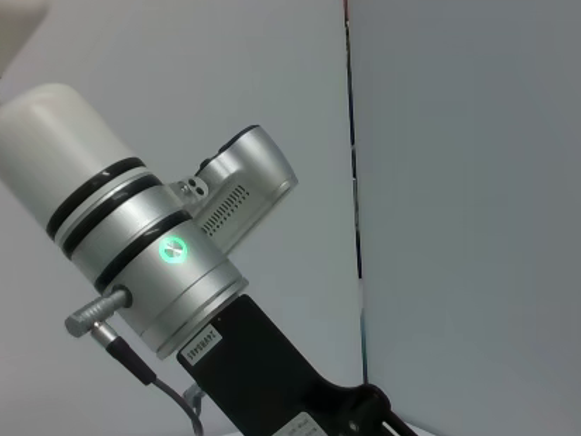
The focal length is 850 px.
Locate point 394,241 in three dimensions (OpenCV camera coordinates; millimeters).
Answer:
(96, 21, 777)

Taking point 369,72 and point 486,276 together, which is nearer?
point 486,276

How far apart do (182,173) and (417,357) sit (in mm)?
268

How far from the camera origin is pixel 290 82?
0.80 meters

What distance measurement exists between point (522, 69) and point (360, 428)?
0.34 meters

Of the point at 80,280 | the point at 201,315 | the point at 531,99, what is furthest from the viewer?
the point at 80,280

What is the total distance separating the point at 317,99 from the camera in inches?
31.99

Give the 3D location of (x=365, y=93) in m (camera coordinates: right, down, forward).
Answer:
(0.070, -0.117, 0.799)

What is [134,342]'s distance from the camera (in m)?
0.76

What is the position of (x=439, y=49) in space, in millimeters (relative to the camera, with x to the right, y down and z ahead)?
(121, -136, 688)

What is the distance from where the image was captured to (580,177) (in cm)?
56.0

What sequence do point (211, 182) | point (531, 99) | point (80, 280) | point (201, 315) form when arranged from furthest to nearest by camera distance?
point (80, 280), point (531, 99), point (211, 182), point (201, 315)

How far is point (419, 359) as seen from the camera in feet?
2.48

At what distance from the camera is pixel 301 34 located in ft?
2.63

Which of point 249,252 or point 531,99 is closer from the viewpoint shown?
point 531,99

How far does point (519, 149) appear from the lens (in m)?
0.61

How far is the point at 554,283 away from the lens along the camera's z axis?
59.2 centimetres

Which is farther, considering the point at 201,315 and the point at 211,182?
the point at 211,182

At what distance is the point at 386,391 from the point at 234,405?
478mm

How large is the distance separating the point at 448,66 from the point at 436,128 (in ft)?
0.17

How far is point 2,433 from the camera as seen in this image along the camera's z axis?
0.72 metres

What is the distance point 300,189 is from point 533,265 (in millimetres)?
270

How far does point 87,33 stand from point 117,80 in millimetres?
45
